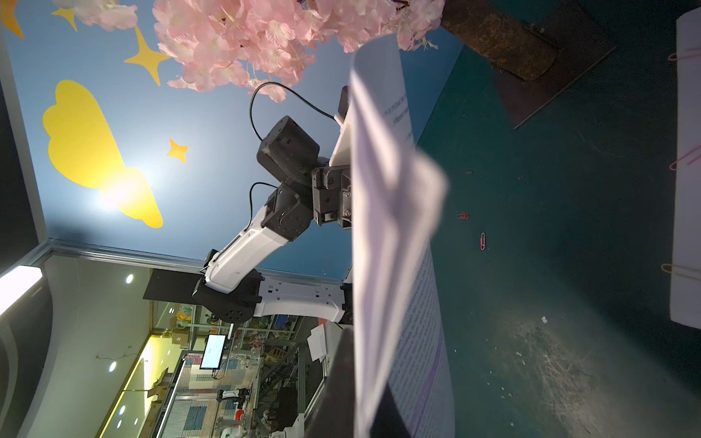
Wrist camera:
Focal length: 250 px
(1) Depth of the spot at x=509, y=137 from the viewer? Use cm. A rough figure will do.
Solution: 44cm
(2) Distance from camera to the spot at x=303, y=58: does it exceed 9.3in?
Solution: yes
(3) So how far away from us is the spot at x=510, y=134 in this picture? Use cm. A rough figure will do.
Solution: 44cm
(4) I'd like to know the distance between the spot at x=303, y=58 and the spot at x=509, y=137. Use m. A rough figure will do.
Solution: 0.37m
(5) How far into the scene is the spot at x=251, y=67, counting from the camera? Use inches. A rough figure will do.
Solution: 13in
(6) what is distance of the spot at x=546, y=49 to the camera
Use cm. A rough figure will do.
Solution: 37cm
